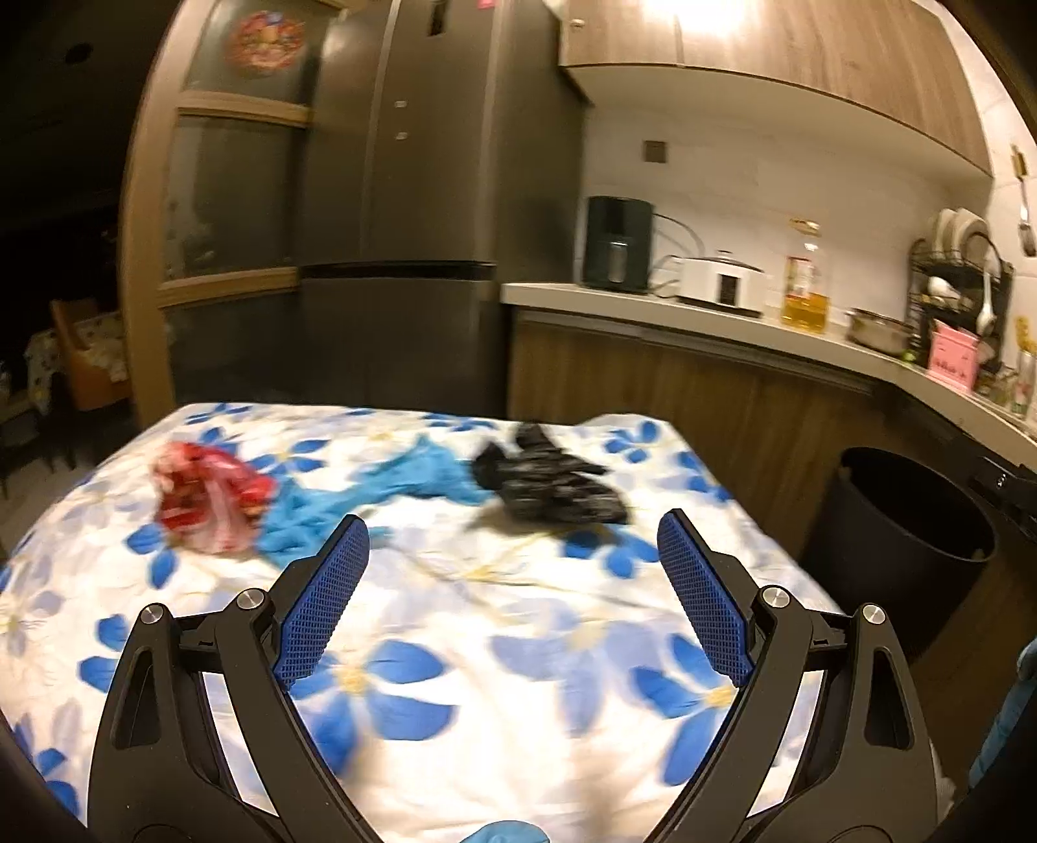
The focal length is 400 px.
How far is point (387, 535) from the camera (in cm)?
27.2
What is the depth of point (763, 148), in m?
0.943
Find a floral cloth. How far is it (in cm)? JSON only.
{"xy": [453, 648], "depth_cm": 18.9}
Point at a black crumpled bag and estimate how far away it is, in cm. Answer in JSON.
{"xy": [551, 484], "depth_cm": 28.0}
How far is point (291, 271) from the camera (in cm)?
112.5
